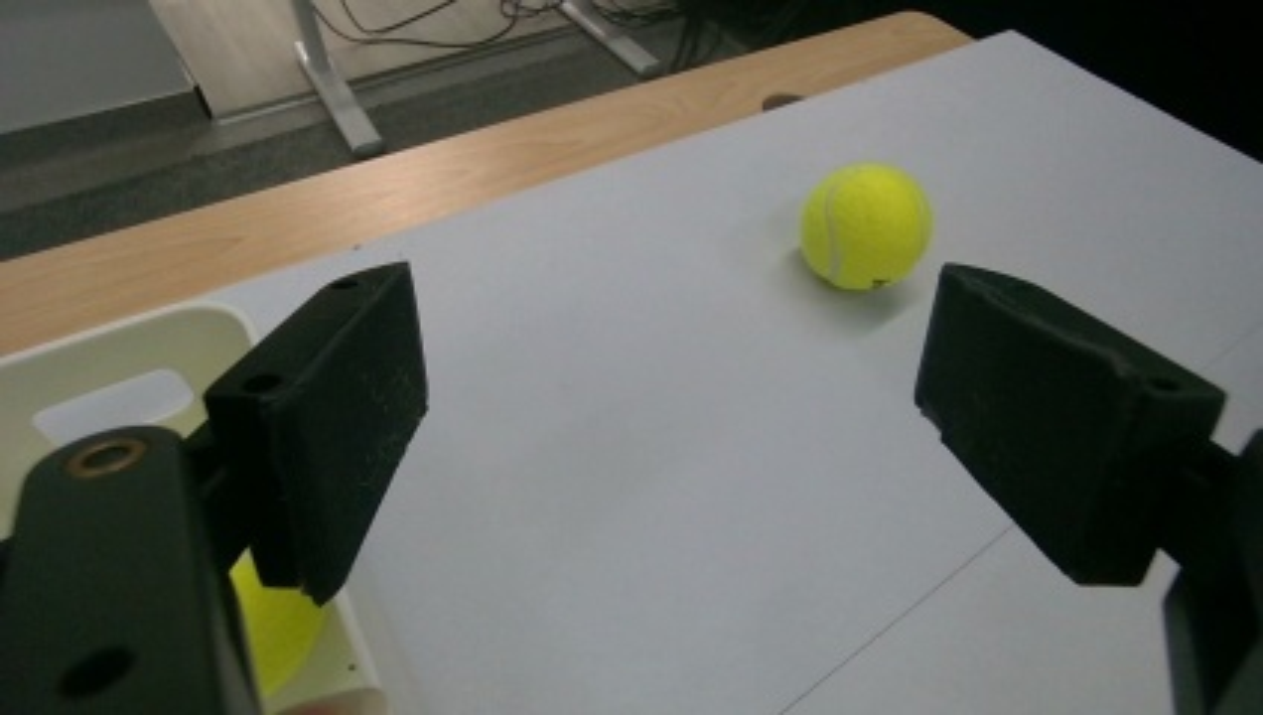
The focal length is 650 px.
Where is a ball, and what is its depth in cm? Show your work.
Pixel: (868, 224)
Opposite edges: (799, 226), (930, 226)
Apparent size = 930 - 799 = 131 px
True size ≈ 6.4 cm
Depth = focal length · true size / apparent size = 650 · 6.4 / 131 = 31.8 cm
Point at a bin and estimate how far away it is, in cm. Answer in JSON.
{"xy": [87, 370], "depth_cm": 20.0}
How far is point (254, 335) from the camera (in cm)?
19.5
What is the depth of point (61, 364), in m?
0.196
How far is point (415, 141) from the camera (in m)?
1.580
